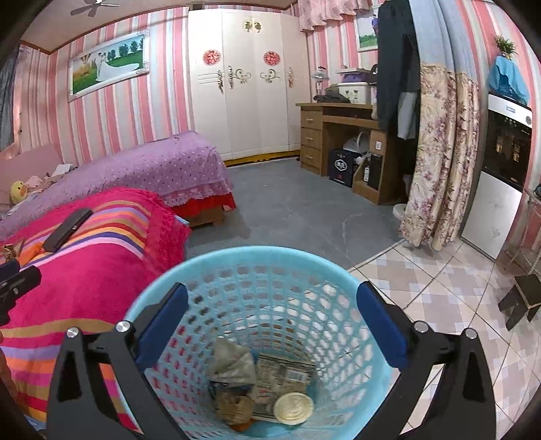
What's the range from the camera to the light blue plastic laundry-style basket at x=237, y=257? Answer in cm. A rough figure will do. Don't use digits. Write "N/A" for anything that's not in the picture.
Twenty-five centimetres
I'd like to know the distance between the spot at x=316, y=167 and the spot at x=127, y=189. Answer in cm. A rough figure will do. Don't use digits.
One hundred eighty-four centimetres
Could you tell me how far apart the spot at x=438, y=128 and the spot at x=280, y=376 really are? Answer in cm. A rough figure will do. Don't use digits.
One hundred one centimetres
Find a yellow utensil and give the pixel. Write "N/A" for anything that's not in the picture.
N/A
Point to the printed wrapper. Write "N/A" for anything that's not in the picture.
x=284, y=376
